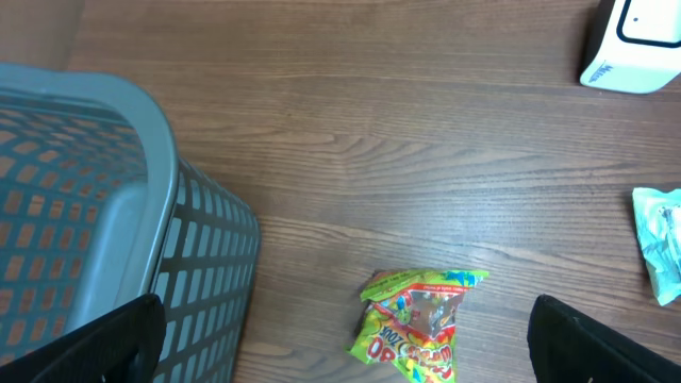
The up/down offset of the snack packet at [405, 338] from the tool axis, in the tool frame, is 24.5 cm down.
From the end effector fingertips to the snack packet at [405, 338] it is 32.6 cm.
